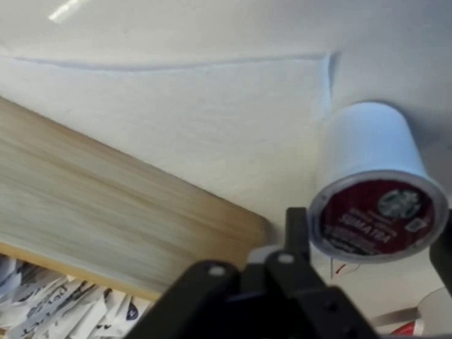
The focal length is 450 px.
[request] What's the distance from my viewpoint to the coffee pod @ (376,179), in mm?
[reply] 140 mm
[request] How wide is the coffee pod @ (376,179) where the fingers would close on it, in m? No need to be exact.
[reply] 0.04 m
